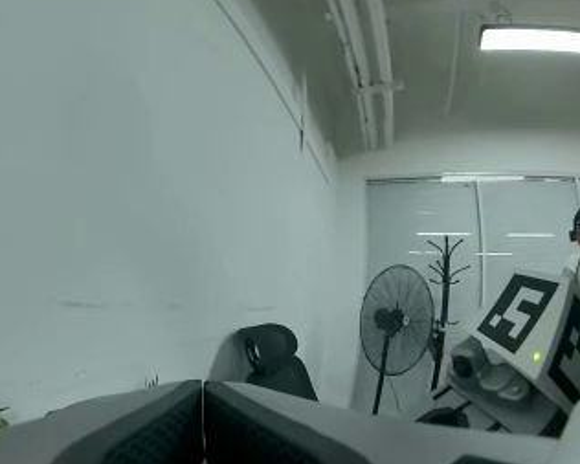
**Find the depth of pixel <443, 364>. [cm] Just the number.**
254.1

**Please give distance of pixel <116, 41> from pixel <105, 323>. [cm] Just the number.**
62.8

**I need the actual distance from pixel <371, 158> to pixel <443, 364>, not the on-screen one. [cm] Just the number.**
215.3

